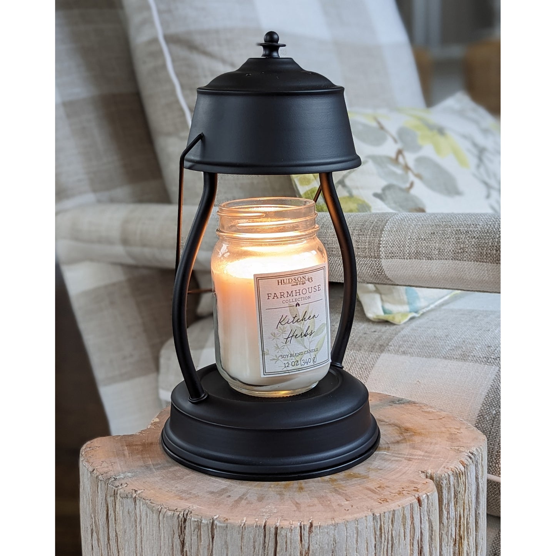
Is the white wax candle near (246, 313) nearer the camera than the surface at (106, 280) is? Yes
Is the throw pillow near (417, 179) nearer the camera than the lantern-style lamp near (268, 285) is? No
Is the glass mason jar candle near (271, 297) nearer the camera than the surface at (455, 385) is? Yes
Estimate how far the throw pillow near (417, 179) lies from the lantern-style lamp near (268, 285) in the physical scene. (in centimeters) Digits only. 52.5
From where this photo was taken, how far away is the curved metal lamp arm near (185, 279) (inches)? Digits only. 30.4
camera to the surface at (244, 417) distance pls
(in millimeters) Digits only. 775
